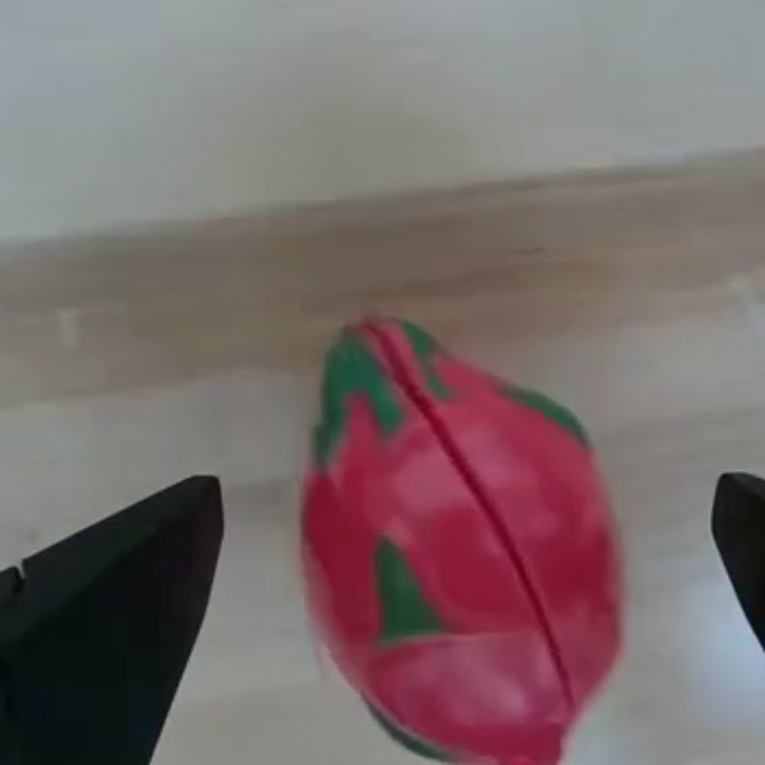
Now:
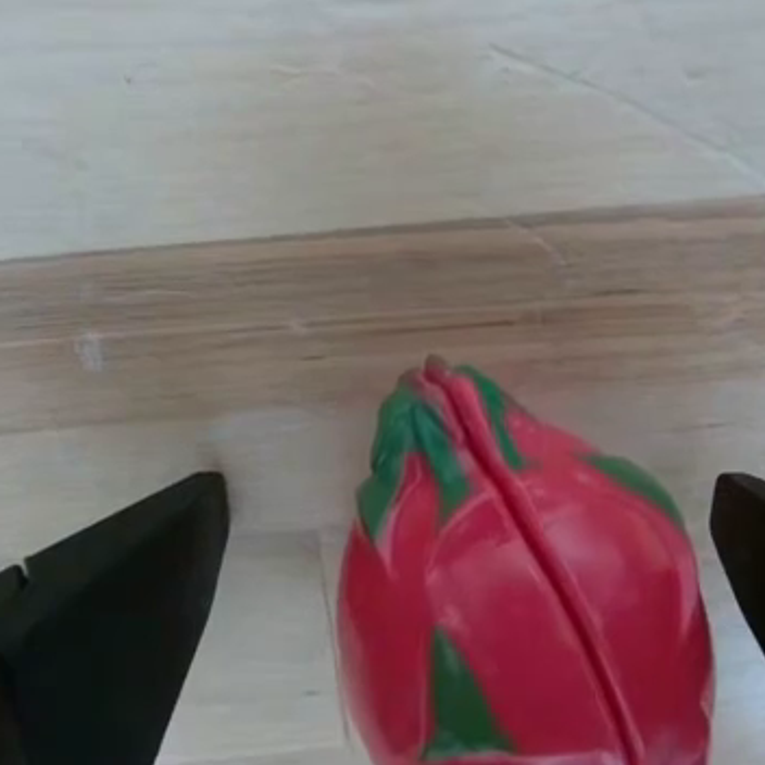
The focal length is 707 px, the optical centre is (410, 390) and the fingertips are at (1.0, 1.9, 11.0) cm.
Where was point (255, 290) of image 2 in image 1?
[213, 265]
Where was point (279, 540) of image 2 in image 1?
[252, 489]
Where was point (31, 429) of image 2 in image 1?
[20, 401]
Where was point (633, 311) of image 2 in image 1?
[548, 267]
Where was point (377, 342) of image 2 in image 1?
[323, 304]
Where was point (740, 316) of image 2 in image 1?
[642, 267]
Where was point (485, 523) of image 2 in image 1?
[417, 445]
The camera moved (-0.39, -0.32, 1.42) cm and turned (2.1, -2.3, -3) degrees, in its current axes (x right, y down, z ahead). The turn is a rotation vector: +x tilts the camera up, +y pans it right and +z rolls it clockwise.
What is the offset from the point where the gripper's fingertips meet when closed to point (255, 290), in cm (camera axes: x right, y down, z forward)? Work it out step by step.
Match in image 1: (213, 265)
Lens distortion: small
Without the rotation = (213, 265) rotated by (-2.1, 2.3, 3) degrees = (250, 283)
Disparity in y = 283 − 290 = -7 px, too small to triangulate
Estimated depth ≈ 9.8 cm
Right of the camera = (x − centre x) × depth ÷ focal length = (255 − 410) × 9.8 ÷ 707 = -2.1 cm
Down from the camera = (y − centre y) × depth ÷ focal length = (290 − 390) × 9.8 ÷ 707 = -1.4 cm
Offset = (right, down, depth) − fingertips = (-2.1, -1.4, 9.8) − (1.0, 1.9, 11.0) = (-3.1, -3.3, -1.2) cm
Between the fingers? no
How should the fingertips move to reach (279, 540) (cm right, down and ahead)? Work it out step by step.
Match in image 1: (252, 489)
Lens distortion: small
Without the rotation = (252, 489) rotated by (-2.1, 2.3, 3) degrees = (275, 507)
Disparity in y = 507 − 540 = -33 px
Pixels from centre = 507 − 390 = 117 px
Depth = (focal length × move down − pixels from centre × move ahead) ÷ disparity = (707 × (-0.32) − 117 × 1.42) ÷ (-33) = (-226.24 − 166.14) ÷ (-33) = -392.38 ÷ (-33) = 11.9 cm
Right of the camera = (x − centre x) × depth ÷ focal length = (279 − 410) × 11.9 ÷ 707 = -2.2 cm
Down from the camera = (y − centre y) × depth ÷ focal length = (540 − 390) × 11.9 ÷ 707 = 2.5 cm
Offset = (right, down, depth) − fingertips = (-2.2, 2.5, 11.9) − (1.0, 1.9, 11.0) = (-3.2, 0.6, 0.9) cm
Between the fingers? maybe
